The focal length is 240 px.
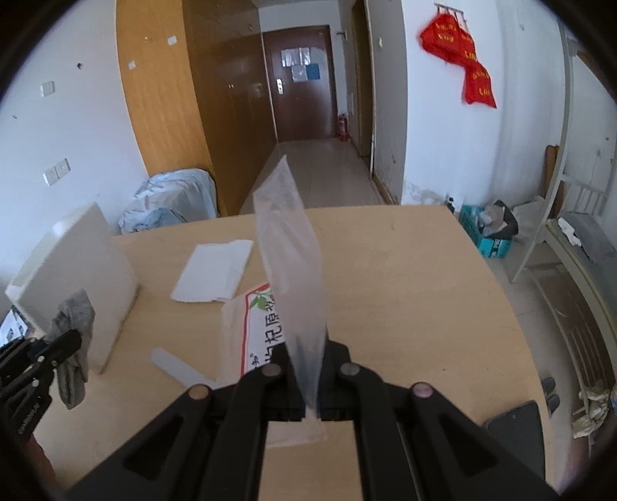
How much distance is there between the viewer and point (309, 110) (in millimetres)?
3197

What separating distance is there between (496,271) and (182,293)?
1675 mm

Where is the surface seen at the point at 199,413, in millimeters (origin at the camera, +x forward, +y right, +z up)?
(55, -33, -45)

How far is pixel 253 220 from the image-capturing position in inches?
16.30

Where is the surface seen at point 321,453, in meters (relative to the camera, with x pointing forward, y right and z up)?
(0.150, 0.011, -0.159)

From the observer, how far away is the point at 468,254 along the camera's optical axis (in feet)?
0.983

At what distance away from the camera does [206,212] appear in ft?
4.712

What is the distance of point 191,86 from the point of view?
103.1 cm

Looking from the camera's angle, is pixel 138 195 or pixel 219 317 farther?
pixel 138 195

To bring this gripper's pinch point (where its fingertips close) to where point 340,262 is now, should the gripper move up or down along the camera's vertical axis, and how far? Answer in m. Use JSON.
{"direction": "up", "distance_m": 0.037}

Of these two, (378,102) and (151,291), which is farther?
(378,102)

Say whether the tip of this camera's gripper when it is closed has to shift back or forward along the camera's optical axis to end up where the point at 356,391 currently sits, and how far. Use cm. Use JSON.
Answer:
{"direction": "back", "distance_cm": 6.1}

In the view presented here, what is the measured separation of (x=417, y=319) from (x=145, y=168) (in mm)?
1954

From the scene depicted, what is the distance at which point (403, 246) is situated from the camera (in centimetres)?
32.7

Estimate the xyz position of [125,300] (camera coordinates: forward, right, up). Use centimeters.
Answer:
(27.3, -27.5, -5.6)

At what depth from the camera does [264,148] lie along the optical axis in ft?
9.123

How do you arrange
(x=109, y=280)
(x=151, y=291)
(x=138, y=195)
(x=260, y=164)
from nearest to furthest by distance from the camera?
(x=109, y=280) → (x=151, y=291) → (x=138, y=195) → (x=260, y=164)

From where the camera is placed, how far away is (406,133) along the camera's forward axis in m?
1.164

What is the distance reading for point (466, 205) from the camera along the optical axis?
1436 mm

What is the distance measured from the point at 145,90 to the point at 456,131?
203.9cm

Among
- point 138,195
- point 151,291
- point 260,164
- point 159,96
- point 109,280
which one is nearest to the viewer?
point 109,280

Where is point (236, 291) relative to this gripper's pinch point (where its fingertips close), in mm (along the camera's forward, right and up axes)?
(163, -93, 0)

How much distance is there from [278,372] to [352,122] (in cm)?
342.8

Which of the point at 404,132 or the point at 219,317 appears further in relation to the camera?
the point at 404,132

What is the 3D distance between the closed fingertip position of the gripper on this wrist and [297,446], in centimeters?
12.3

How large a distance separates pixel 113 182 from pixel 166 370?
5.074 ft

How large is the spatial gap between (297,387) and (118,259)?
334 millimetres
